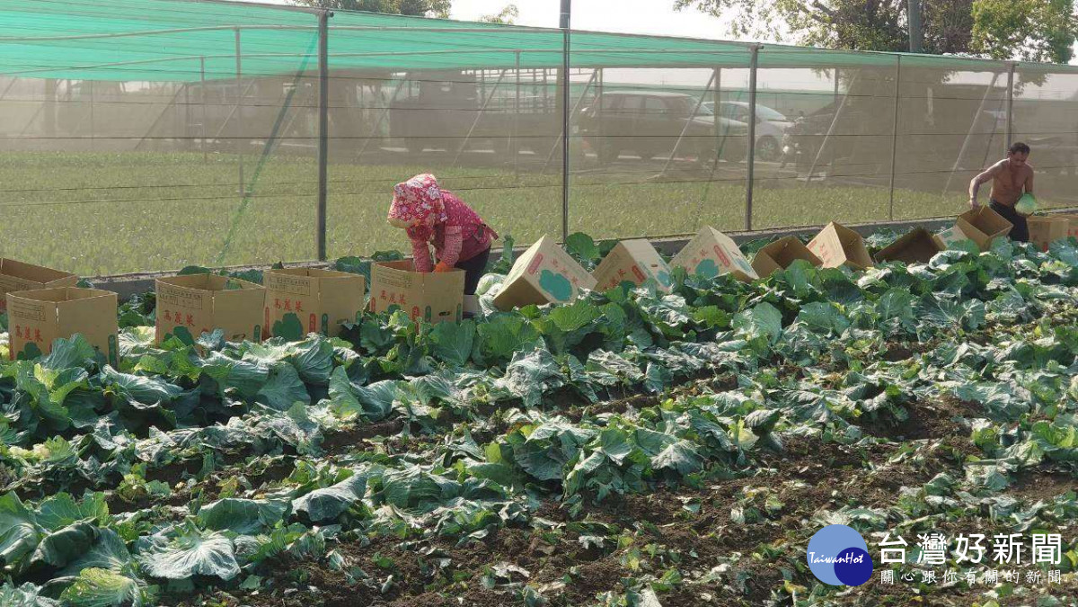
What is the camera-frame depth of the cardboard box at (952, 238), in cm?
985.9
